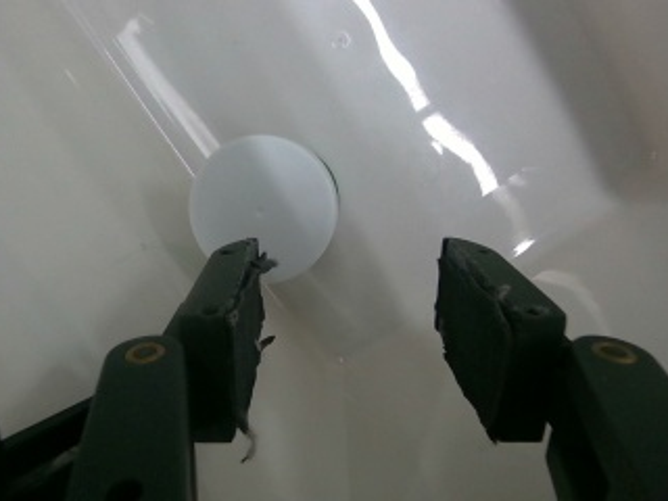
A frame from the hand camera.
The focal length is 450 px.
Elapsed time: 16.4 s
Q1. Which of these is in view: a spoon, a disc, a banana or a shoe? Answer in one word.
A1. Disc

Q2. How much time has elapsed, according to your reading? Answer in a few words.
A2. 16.4 seconds

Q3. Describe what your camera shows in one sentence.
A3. Two dark, worn gripper fingers are open above a shiny pale surface, with a round white object near the left finger.

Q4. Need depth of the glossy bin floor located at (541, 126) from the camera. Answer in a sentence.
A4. I'd say 172 mm.

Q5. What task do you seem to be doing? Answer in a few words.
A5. Possibly picking up a round white object

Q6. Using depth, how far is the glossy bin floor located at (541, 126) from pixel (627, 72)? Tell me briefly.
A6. Estimated: 34 mm.

